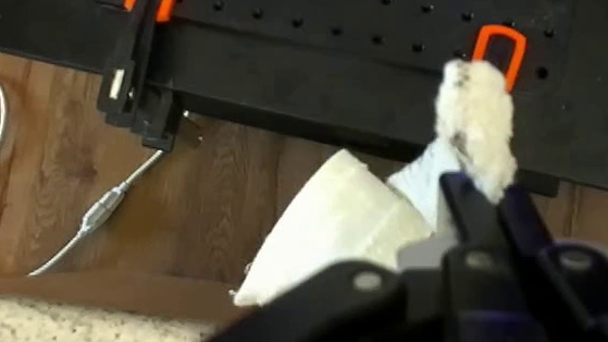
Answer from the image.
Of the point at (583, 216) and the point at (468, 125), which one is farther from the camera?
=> the point at (583, 216)
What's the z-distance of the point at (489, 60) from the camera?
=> 0.48 m
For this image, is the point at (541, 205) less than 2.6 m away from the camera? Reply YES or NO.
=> YES
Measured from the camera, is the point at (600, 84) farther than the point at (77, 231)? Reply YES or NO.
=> NO
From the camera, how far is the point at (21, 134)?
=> 1.44 m
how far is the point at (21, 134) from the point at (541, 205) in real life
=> 0.92 m
